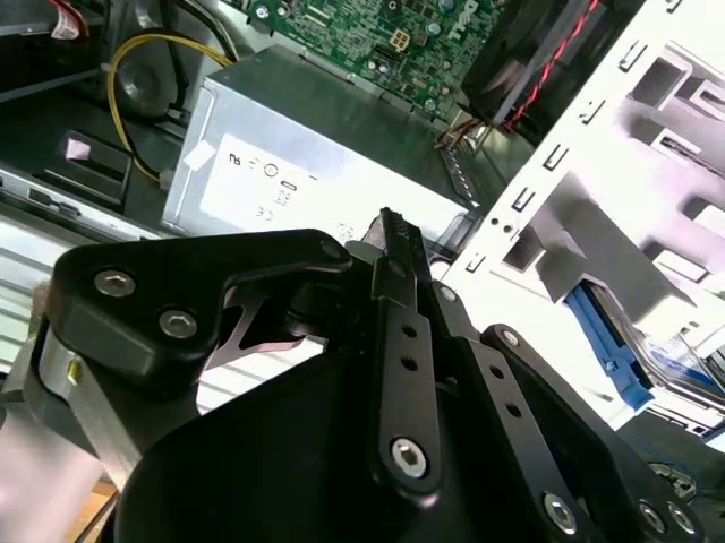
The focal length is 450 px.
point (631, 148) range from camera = 346 millimetres
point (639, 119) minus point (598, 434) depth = 244 millimetres
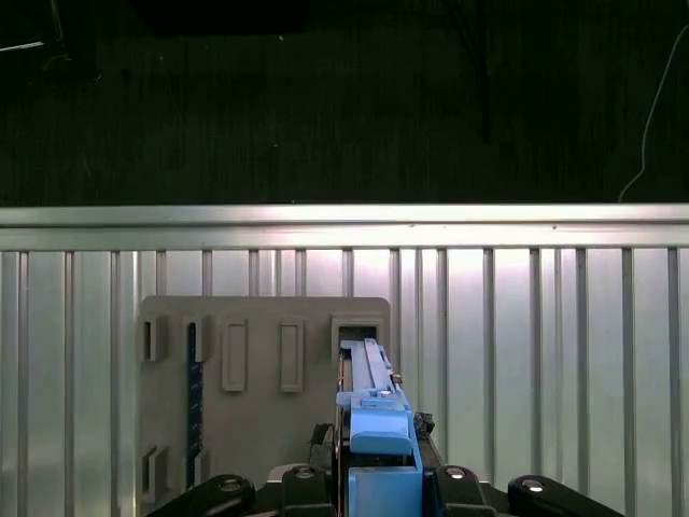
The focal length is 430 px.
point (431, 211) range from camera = 359 millimetres
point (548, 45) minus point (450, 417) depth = 820 millimetres
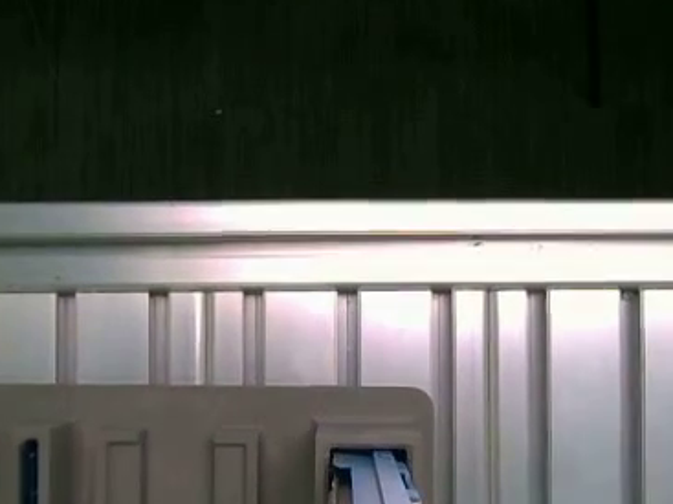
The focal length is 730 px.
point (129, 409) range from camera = 291 millimetres
